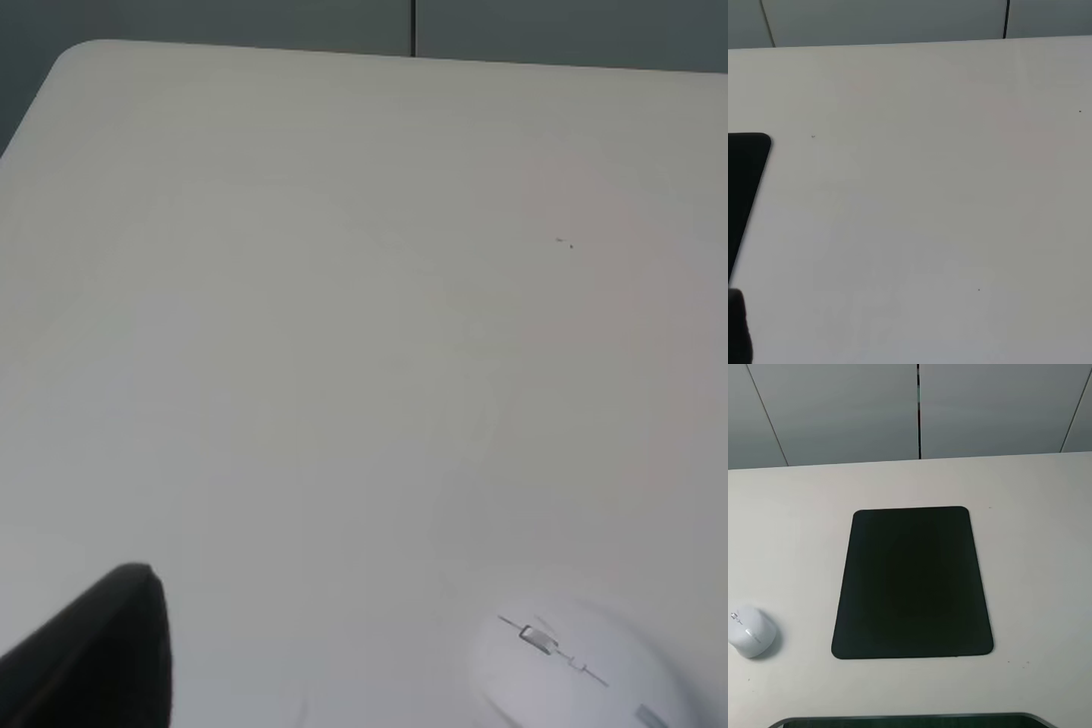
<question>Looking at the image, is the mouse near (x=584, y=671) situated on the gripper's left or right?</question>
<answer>right</answer>
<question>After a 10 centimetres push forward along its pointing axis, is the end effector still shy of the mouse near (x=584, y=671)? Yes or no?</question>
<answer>yes</answer>
